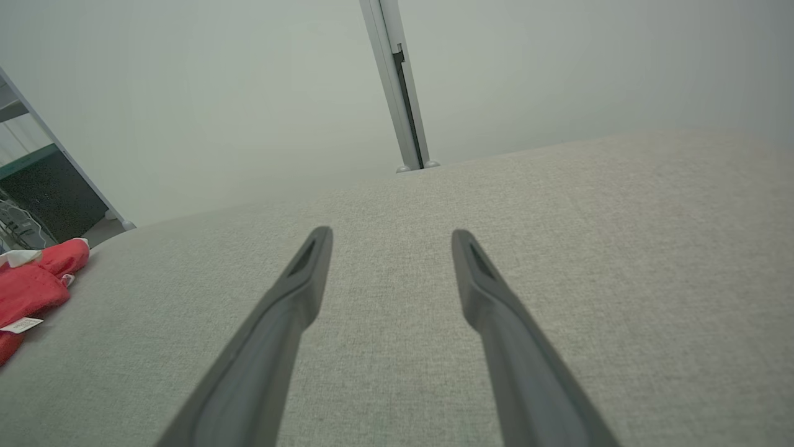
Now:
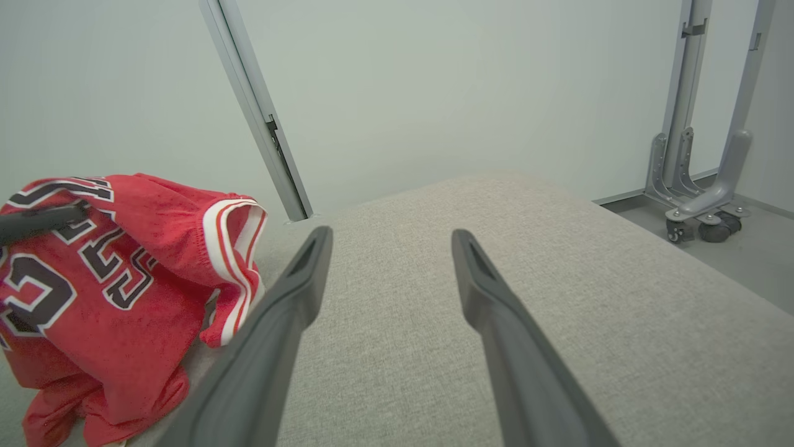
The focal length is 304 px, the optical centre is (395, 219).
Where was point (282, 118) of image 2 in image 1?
[411, 48]
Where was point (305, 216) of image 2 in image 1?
[420, 163]
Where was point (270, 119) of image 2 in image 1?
[398, 49]
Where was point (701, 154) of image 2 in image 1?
out of view
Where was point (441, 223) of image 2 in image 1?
[639, 193]
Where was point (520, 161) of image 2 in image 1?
[704, 116]
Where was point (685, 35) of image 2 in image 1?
out of view
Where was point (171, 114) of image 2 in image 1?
[300, 44]
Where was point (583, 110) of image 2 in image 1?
out of view
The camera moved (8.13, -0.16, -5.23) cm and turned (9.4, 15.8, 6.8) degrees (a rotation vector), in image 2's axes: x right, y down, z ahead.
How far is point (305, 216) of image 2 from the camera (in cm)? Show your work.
In image 1: (420, 163)
Lens distortion: small
Without the rotation = (420, 163) rotated by (-9.4, -15.8, -6.8) degrees = (332, 216)
Disparity in x = 332 - 305 = 27 px
Pixels from centre = 332 - 395 = -63 px
Depth = (focal length * move right - pixels from centre * move ahead) / disparity = (304 * 8.13 - (-63) * (-5.23)) / 27 = (2471.52 - 329.49) / 27 = 2142.03 / 27 = 79.3 cm
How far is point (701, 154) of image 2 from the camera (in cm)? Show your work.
In image 1: out of view, so can't triangulate
Depth ~ 83.2 cm
